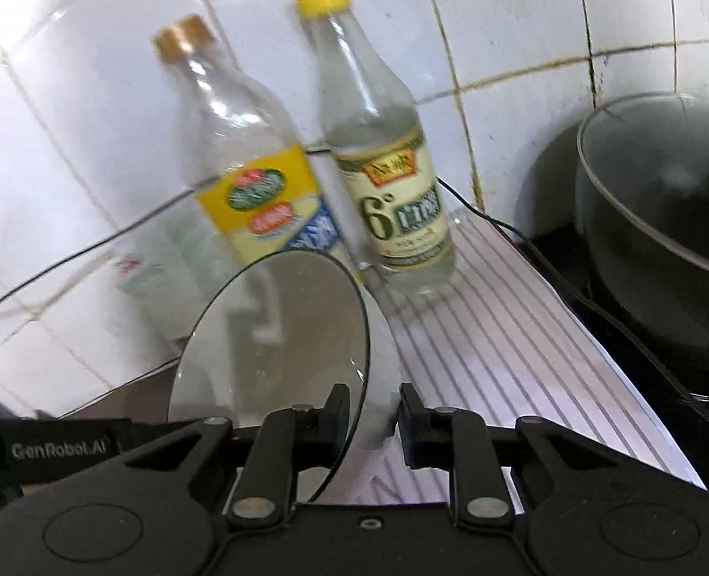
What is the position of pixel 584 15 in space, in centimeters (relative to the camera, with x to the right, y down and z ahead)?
(21.2, -26.2, 25.9)

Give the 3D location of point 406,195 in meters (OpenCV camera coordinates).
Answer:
(0.035, -0.063, 0.263)

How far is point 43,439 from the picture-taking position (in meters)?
0.078

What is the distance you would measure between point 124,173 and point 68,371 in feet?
0.847

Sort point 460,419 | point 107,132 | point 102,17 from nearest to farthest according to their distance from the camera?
point 460,419
point 102,17
point 107,132

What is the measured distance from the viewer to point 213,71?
205mm

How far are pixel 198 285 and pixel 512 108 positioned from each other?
1.033 ft

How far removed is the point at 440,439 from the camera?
0.093 metres

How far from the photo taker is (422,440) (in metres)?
0.093

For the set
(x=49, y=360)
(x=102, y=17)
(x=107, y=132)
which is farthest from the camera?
(x=49, y=360)

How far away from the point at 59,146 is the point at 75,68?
0.211 ft

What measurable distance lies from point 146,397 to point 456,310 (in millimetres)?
318

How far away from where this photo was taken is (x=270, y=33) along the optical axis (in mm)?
234

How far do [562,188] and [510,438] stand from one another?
0.378 metres

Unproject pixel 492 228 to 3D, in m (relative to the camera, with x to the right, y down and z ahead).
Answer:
(0.129, -0.057, 0.354)

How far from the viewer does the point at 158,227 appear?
29.4cm

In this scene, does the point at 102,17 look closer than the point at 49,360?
Yes

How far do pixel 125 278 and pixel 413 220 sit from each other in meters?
0.239

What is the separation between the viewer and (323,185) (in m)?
0.312

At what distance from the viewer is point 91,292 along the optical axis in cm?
31.9

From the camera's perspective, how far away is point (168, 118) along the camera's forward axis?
25.3 centimetres

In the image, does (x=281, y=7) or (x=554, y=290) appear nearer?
(x=281, y=7)

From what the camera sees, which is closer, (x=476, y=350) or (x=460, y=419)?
(x=460, y=419)
